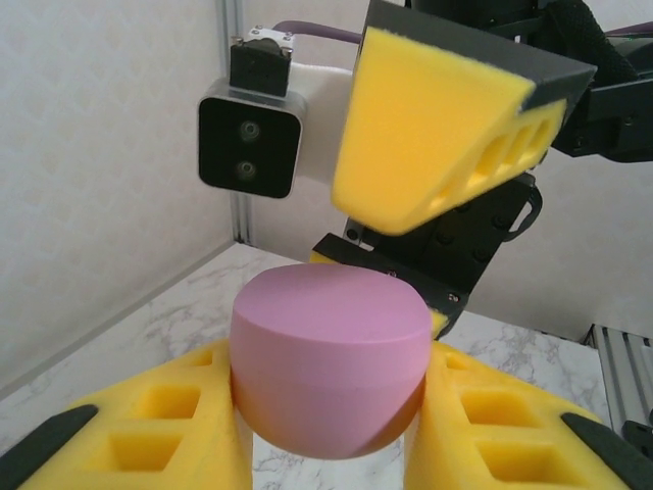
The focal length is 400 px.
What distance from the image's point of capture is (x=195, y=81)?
70.4cm

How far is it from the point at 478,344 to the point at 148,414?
0.638 m

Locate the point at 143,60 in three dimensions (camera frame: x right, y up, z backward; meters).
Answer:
(-0.274, 0.278, -0.597)

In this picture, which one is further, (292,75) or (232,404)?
(292,75)

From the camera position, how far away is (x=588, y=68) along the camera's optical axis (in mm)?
86

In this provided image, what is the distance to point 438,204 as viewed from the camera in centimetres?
7.5

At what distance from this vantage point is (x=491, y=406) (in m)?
0.066

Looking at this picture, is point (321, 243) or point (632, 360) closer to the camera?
point (321, 243)

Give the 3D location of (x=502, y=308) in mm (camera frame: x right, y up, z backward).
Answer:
(335, -121, -745)

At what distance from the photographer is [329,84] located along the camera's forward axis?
16.2 cm

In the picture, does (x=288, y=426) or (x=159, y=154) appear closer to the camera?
(x=288, y=426)

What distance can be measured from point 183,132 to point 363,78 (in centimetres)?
70.5

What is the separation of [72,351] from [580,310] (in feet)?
2.694

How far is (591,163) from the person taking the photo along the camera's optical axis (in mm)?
587

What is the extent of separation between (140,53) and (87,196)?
0.743ft

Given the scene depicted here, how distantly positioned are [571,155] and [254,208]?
2.537 ft

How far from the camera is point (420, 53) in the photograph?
7.3 cm

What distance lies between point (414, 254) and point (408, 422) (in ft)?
0.341

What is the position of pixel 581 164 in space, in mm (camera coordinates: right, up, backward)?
(386, 119, -593)

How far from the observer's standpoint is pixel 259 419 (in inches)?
2.62

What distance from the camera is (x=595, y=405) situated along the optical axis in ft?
1.736

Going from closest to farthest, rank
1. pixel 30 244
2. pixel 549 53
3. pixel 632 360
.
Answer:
1. pixel 549 53
2. pixel 30 244
3. pixel 632 360

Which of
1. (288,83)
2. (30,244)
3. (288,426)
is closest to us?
(288,426)
